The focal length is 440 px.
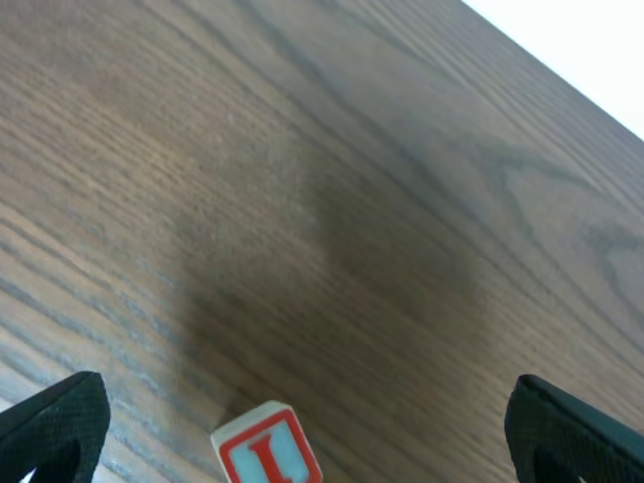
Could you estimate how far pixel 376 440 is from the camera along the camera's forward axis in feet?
0.644

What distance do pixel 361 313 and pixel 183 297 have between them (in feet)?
0.273

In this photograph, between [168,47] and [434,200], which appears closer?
[168,47]

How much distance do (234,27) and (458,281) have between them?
0.593ft

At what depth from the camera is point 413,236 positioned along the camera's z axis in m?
0.232

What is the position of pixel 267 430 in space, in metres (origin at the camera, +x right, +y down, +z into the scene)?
(-0.019, 0.067, 0.154)

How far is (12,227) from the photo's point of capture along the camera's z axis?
6.75 inches

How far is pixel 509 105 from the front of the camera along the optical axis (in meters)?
0.282

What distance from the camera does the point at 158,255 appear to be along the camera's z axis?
0.187m

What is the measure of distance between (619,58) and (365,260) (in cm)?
22.0

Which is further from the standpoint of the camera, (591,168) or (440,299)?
(591,168)

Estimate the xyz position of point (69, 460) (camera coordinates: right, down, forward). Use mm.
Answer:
(-49, 42, 81)

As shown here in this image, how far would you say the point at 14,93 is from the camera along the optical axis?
0.186 meters

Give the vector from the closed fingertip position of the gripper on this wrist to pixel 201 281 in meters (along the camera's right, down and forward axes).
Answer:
(-0.048, -0.016, 0.096)

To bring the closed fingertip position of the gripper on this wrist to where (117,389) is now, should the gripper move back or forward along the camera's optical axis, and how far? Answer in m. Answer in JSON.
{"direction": "forward", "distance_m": 0.073}

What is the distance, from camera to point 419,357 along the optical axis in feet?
0.703

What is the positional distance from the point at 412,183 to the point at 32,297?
0.617 ft

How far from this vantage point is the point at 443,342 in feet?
0.724

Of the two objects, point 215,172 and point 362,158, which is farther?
point 362,158

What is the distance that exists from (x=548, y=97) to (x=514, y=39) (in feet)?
0.151

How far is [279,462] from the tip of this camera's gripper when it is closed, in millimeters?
73

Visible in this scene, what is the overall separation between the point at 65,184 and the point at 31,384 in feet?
0.270

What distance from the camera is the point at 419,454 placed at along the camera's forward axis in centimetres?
20.1

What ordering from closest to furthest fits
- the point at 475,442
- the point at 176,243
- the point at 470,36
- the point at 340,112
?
the point at 176,243, the point at 475,442, the point at 340,112, the point at 470,36

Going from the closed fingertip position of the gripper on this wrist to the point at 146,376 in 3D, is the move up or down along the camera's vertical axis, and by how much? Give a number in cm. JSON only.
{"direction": "down", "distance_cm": 2.1}

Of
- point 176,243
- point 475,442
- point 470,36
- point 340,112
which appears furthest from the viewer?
point 470,36

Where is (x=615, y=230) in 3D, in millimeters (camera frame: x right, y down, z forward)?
(185, -7, 281)
